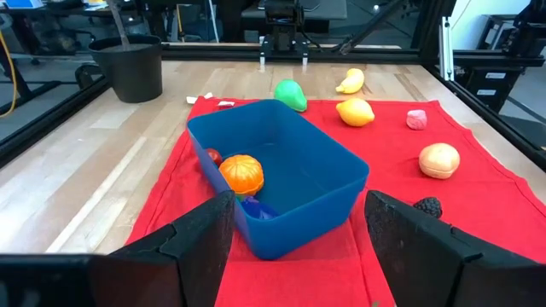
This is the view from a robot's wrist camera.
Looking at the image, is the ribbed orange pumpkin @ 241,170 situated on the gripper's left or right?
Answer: left
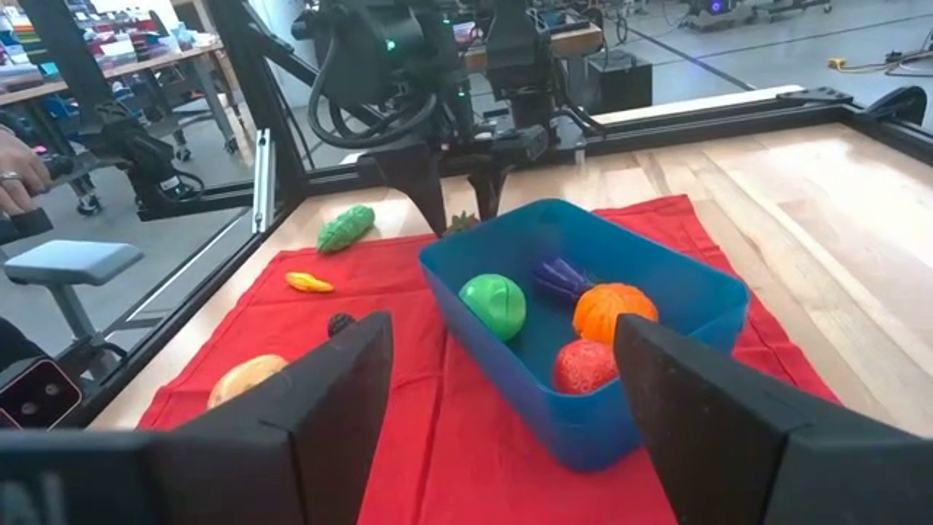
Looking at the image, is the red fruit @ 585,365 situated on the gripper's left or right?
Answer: right
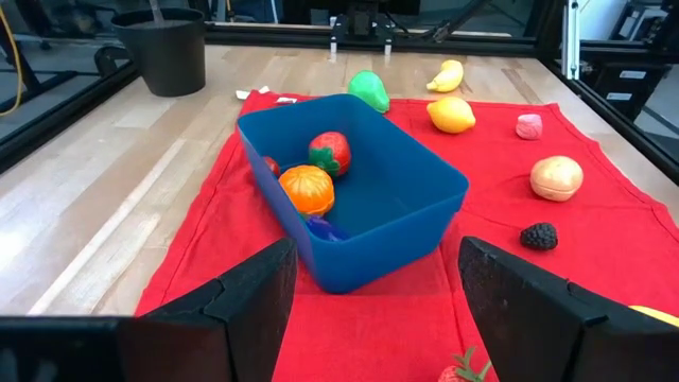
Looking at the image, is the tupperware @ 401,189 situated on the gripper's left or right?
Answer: right
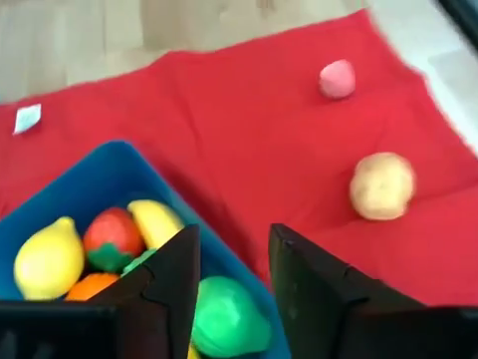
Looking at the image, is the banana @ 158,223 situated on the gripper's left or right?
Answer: left
